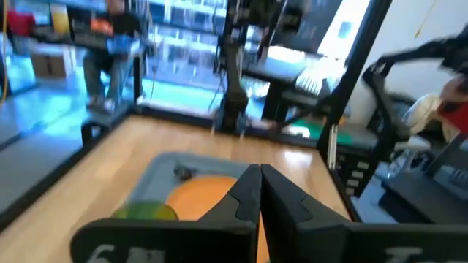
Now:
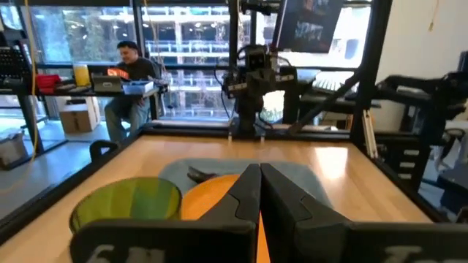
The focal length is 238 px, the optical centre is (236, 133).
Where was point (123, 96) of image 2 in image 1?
[106, 53]
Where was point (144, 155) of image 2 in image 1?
[133, 141]
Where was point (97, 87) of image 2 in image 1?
[78, 38]
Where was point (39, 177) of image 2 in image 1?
[7, 122]
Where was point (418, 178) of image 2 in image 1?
[364, 185]
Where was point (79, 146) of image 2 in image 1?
[52, 94]
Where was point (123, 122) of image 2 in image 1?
[102, 75]
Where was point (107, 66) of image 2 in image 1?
[89, 11]
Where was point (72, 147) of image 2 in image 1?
[44, 94]
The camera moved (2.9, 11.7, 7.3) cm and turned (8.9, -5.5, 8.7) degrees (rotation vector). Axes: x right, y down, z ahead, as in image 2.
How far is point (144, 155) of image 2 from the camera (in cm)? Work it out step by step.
Same point in image 1: (133, 141)
Lens distortion: small
Without the rotation = (133, 141) rotated by (-8.9, 5.5, -8.7) degrees = (162, 191)
Disparity in y = 191 - 155 = 36 px
Pixels from centre = 191 - 133 = 58 px
Depth = (focal length × move down - pixels from centre × move ahead) / disparity = (238 × 11.7 - 58 × 7.3) / 36 = (2784.6 - 423.4) / 36 = 2361.2 / 36 = 65.6 cm
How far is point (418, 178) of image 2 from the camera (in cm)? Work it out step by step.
Same point in image 1: (364, 185)
Lens distortion: small
Without the rotation = (364, 185) rotated by (-8.9, 5.5, -8.7) degrees = (412, 205)
Disparity in y = 205 - 178 = 27 px
Pixels from centre = 205 - 133 = 72 px
Depth = (focal length × move down - pixels from centre × move ahead) / disparity = (238 × 11.7 - 72 × 7.3) / 27 = (2784.6 - 525.6) / 27 = 2259 / 27 = 83.7 cm
